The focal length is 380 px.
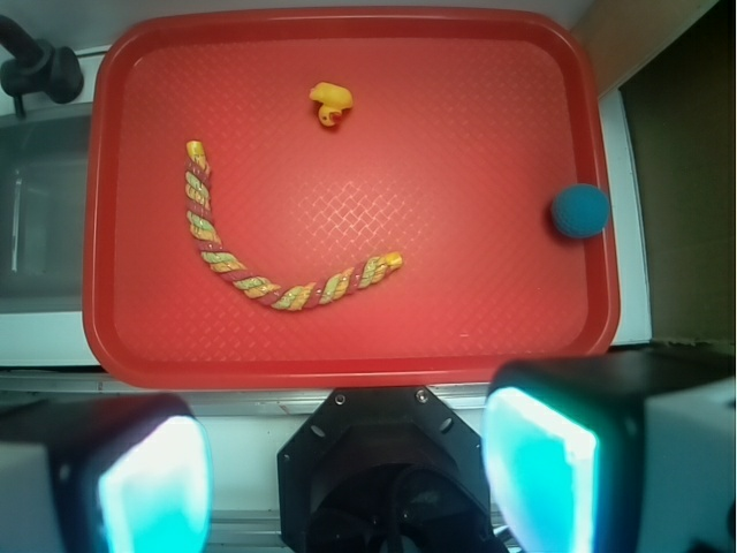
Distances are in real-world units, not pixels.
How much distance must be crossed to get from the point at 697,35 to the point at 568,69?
0.102m

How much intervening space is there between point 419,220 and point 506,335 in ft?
0.381

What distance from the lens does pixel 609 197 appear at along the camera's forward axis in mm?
296

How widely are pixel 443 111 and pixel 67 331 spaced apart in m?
0.368

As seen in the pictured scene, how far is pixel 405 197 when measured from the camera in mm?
311

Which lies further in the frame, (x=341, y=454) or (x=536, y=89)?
(x=536, y=89)

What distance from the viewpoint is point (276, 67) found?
32.0 cm

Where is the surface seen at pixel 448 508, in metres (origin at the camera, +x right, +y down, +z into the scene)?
(0.055, 0.128, 0.208)

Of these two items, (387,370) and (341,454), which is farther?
(387,370)

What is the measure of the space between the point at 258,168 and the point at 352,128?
86 millimetres

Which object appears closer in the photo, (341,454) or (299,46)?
(341,454)

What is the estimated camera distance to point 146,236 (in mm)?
306

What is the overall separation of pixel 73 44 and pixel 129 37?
67 millimetres

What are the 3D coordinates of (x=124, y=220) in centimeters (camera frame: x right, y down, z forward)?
(-18.7, -5.1, 30.7)

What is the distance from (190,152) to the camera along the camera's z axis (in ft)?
1.006

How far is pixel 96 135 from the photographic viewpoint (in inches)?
12.04

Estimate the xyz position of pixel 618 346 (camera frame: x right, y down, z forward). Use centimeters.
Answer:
(22.9, 5.5, 31.1)

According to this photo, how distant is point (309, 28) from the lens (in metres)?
0.318

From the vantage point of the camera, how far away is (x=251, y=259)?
1.003 ft

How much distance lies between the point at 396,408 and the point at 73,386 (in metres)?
0.266

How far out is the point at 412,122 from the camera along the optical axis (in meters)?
0.317
